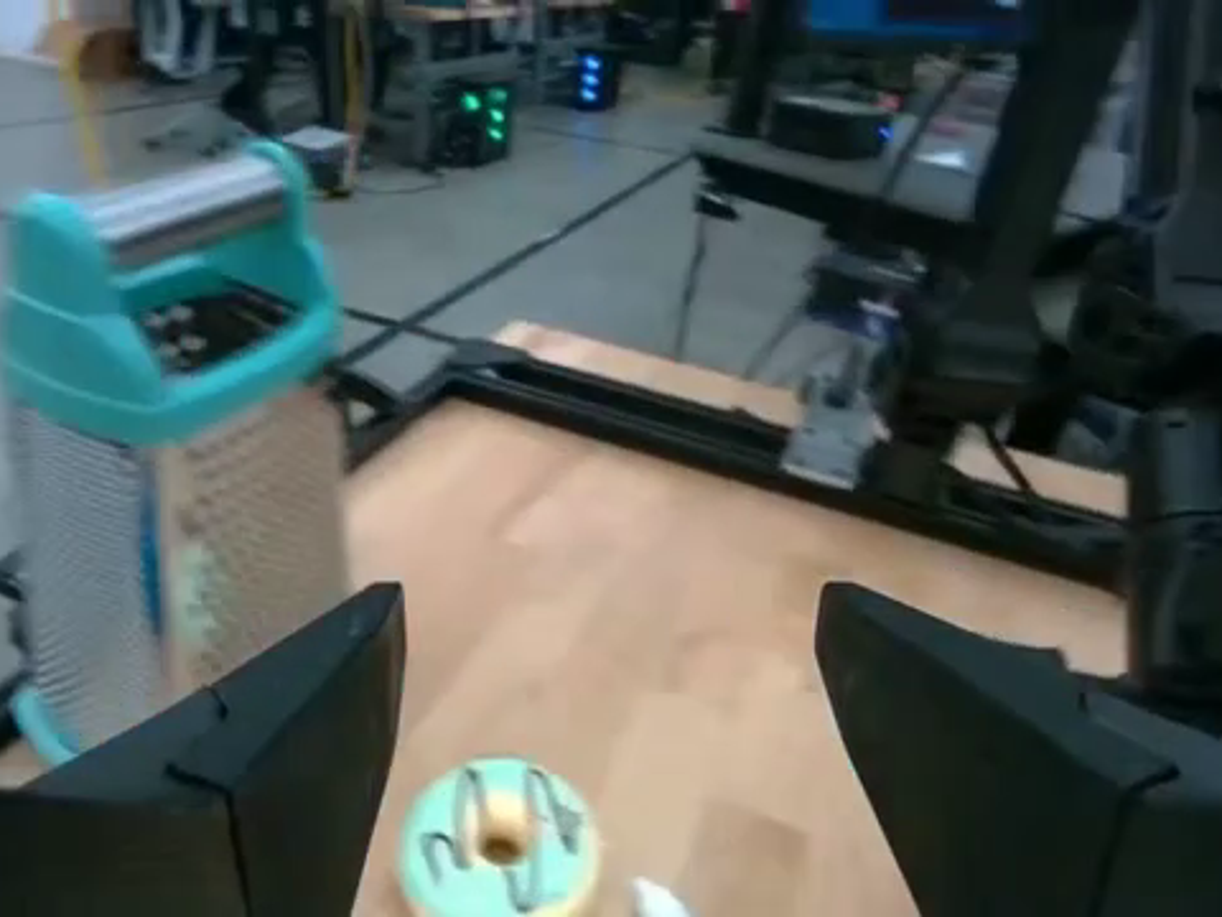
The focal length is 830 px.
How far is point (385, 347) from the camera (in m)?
2.76
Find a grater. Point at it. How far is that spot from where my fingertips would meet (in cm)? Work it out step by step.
Where the fingertips would meet: pixel (610, 611), depth ≈ 11.0 cm
Grater: pixel (174, 306), depth ≈ 33.6 cm
Forward = object depth − fingertip depth = 33.6 − 11.0 = 22.6 cm
Right of the fingertips ≈ -15.7 cm
Down from the fingertips ≈ -8.5 cm
Distance = √(forward² + right² + down²) = √(22.6² + (-15.7)² + (-8.5)²) = 28.8 cm
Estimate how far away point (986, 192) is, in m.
0.50
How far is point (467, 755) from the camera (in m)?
0.40
